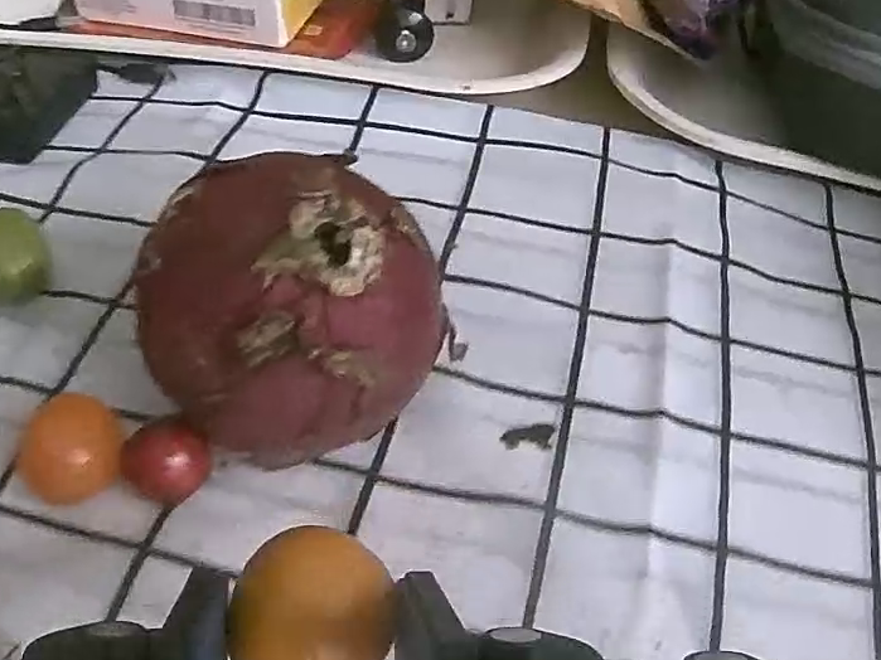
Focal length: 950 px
How wide should I open the fingers to get around the large dark red fruit at pixel (293,323)?
(A) 7.2 cm
(B) 14.1 cm
Answer: (A)
Estimate the camera's range to the green fruit at pixel (5,243).
(A) 39.3 cm
(B) 55.4 cm
(C) 27.9 cm
(D) 78.0 cm
Answer: (C)
Give the depth of the brown fruit at pixel (313,601) relative to the camera.
(A) 8.1 cm
(B) 36.2 cm
(C) 13.4 cm
(D) 22.0 cm
Answer: (C)
Depth check: which is nearer the camera, the large dark red fruit at pixel (293,323) or the small red fruit at pixel (166,459)?
(A) the small red fruit
(B) the large dark red fruit
Answer: (B)
